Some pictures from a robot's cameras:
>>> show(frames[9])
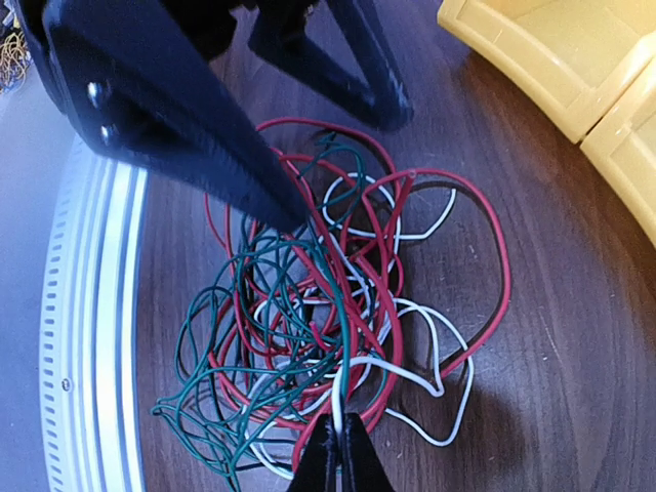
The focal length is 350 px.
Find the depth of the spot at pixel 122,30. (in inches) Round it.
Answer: 2
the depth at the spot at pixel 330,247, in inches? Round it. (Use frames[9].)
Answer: 6
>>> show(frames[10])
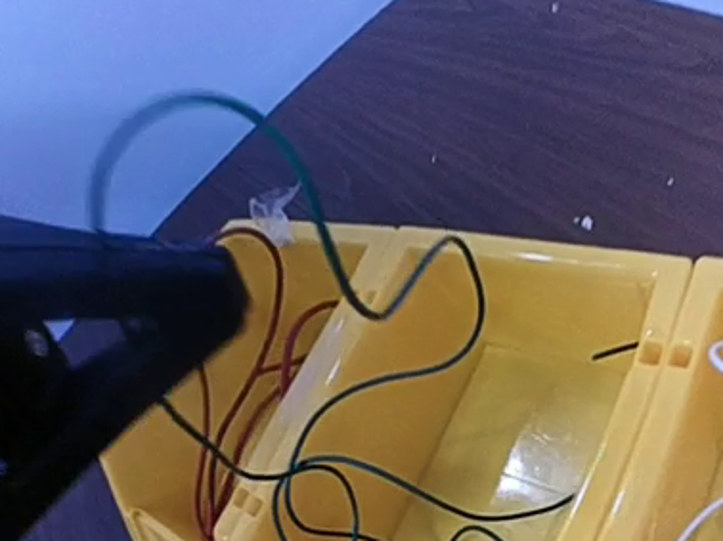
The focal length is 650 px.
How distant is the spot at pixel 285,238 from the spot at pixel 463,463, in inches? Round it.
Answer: 5
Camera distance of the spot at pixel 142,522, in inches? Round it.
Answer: 12
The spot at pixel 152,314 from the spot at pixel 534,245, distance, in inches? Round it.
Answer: 6
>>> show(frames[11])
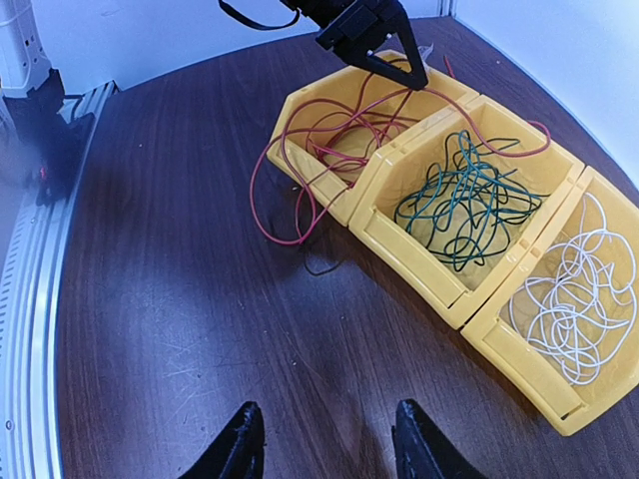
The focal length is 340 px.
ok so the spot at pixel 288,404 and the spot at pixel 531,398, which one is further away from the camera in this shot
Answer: spot at pixel 288,404
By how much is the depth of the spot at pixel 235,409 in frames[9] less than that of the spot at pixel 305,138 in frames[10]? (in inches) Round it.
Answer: 14
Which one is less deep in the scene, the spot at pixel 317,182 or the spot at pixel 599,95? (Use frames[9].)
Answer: spot at pixel 599,95
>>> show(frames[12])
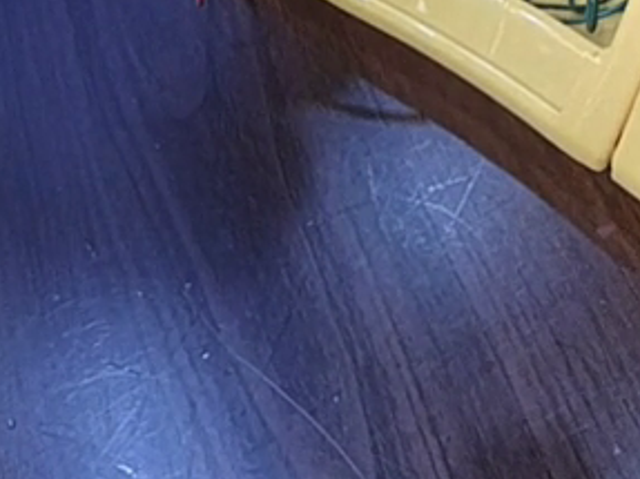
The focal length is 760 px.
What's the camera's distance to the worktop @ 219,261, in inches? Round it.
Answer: 10
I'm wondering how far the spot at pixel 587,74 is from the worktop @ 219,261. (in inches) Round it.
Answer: 5
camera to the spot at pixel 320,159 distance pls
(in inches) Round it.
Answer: 10
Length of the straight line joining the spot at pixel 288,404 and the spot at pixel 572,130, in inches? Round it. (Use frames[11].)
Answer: 19
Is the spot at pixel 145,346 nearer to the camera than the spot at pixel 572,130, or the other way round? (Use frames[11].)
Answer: spot at pixel 145,346
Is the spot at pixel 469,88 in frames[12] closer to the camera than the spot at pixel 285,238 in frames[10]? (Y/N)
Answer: Y
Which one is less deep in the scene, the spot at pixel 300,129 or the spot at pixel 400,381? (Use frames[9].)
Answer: spot at pixel 400,381
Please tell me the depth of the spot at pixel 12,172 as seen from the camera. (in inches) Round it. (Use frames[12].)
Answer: 12
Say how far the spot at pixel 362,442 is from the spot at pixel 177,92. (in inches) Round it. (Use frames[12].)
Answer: 6
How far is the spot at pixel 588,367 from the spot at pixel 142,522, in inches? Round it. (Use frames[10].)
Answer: 9
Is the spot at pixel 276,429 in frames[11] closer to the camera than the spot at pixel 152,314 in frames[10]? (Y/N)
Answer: N
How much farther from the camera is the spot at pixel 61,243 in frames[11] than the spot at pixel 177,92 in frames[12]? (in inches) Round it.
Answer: 2
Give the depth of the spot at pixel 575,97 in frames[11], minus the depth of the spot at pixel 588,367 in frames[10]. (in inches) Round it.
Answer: 5
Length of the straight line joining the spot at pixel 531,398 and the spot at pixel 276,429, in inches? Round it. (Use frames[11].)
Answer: 7
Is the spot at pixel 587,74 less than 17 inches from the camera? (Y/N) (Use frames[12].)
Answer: Y
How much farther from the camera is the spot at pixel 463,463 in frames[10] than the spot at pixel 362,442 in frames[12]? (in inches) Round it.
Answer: 3
